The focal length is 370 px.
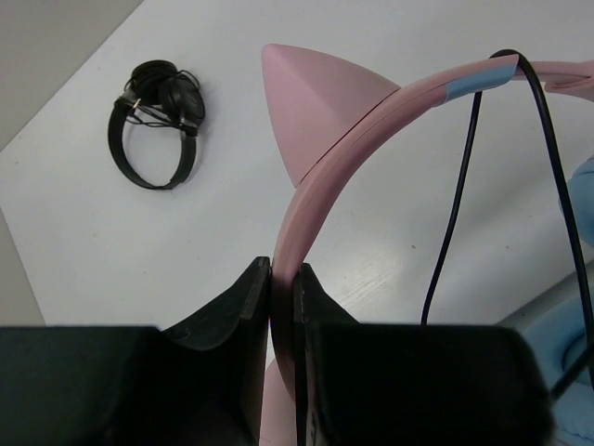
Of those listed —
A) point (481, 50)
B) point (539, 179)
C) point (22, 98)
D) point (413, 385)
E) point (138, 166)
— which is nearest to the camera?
point (413, 385)

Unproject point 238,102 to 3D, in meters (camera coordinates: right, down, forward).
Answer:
(-0.081, -0.173, 0.509)

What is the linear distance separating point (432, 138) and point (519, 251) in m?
0.152

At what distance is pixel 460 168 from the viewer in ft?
1.304

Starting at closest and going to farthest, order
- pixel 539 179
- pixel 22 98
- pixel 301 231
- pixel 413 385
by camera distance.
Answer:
pixel 413 385 → pixel 301 231 → pixel 539 179 → pixel 22 98

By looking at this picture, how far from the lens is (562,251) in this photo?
1.174 feet

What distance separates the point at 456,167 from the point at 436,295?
0.464 ft

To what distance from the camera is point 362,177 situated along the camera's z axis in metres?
0.436

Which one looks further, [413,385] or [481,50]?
[481,50]

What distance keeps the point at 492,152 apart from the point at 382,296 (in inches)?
7.74

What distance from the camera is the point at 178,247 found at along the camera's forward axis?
508 mm

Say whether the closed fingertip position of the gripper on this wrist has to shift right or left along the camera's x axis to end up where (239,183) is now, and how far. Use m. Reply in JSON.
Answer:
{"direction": "left", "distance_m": 0.071}

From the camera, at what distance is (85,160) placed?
0.592 meters

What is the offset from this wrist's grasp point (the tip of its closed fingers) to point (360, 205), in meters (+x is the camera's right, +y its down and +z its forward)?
(0.081, -0.041, 0.282)

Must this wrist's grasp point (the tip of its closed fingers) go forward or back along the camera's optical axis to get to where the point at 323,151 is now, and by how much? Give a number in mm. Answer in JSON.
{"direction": "back", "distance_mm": 32}

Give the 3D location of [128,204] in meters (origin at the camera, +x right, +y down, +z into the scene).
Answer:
(-0.255, -0.033, 0.549)

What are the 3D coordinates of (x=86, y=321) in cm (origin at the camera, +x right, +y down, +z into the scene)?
(-31.7, 14.3, 54.5)

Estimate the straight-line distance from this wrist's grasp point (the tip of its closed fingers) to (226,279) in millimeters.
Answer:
343

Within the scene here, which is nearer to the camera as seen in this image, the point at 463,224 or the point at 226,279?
the point at 463,224

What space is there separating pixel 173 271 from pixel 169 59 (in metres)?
0.329

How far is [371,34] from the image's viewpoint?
1.498 feet

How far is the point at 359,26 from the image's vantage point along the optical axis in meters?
0.464

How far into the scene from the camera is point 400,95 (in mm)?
112

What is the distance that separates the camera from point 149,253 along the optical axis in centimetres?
52.3

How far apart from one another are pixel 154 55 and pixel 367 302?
0.497 meters

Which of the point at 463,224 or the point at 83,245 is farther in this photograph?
the point at 83,245
